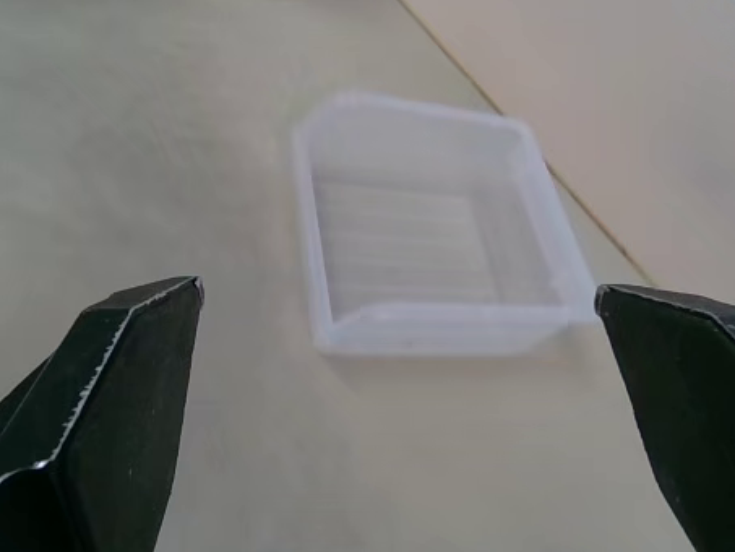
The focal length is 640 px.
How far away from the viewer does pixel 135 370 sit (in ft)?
0.243

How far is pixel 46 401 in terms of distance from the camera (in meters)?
0.063

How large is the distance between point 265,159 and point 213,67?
6.2 cm

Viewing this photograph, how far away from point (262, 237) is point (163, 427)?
0.183 m

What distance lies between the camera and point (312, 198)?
0.922 ft

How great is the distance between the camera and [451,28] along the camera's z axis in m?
0.407

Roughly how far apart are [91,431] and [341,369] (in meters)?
0.182

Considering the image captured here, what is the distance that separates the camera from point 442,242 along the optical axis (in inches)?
11.65

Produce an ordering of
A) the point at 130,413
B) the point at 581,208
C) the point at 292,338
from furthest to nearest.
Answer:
the point at 581,208 > the point at 292,338 > the point at 130,413

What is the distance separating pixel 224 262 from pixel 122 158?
0.063m

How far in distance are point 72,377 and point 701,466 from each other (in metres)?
0.073

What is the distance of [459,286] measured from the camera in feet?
0.934

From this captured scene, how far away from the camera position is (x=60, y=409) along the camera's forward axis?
0.204 ft

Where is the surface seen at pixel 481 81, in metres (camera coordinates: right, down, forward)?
(0.069, -0.119, 0.387)

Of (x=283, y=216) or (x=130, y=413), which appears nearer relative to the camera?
(x=130, y=413)

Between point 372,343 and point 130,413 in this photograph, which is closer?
point 130,413

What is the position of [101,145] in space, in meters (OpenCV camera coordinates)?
(-0.110, -0.054, 0.258)

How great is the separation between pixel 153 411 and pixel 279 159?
0.222 m

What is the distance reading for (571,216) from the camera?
0.347m

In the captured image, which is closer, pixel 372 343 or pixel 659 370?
pixel 659 370

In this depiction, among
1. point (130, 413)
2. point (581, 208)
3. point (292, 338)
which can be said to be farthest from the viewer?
point (581, 208)

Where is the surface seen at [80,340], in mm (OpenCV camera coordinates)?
(-32, 7, 70)

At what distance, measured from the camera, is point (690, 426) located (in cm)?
8.0
